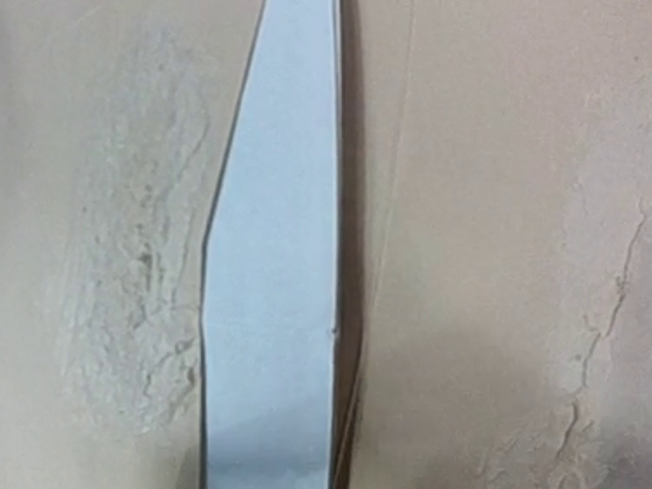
point (153, 345) depth value - 3.9 in
dist point (585, 210) to point (153, 345) - 2.9 in
camera-to-point (264, 137) distance - 3.6 in
point (158, 222) z-depth - 3.9 in
depth to point (198, 87) - 3.7 in
